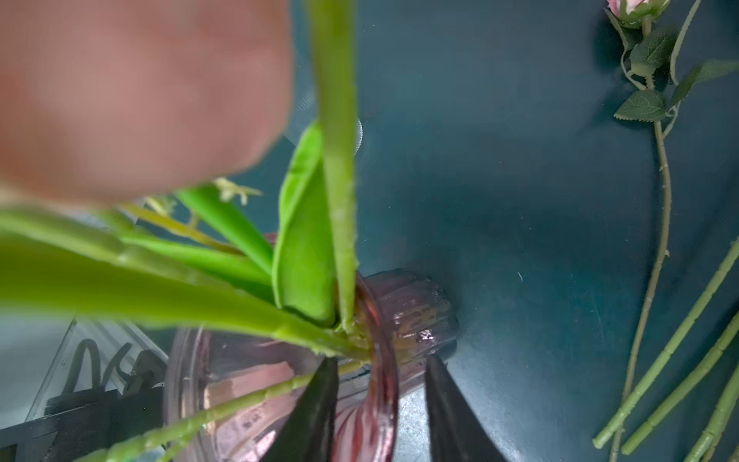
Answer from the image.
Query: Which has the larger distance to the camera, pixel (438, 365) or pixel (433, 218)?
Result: pixel (433, 218)
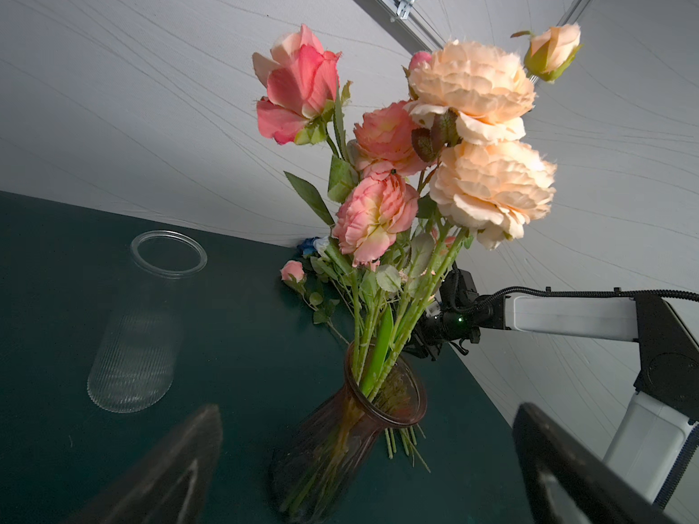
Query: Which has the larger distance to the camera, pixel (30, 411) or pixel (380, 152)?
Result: pixel (30, 411)
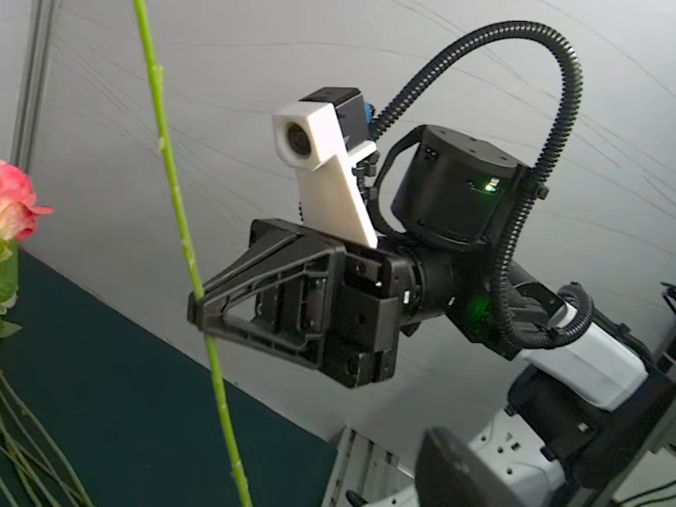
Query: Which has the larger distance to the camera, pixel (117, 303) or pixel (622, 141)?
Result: pixel (117, 303)
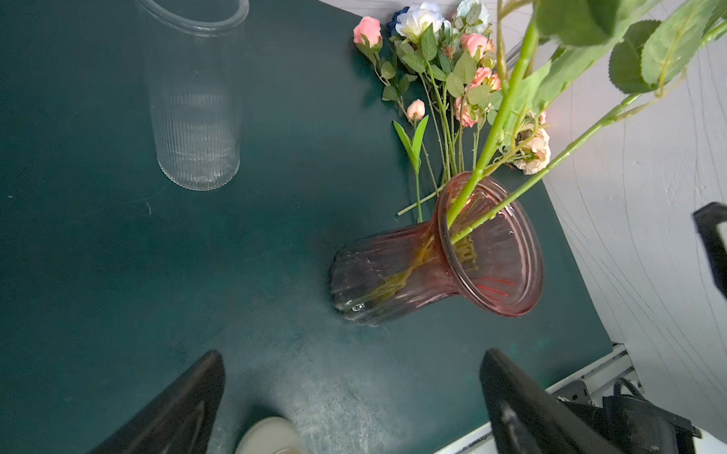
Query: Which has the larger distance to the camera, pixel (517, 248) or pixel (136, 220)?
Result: pixel (136, 220)
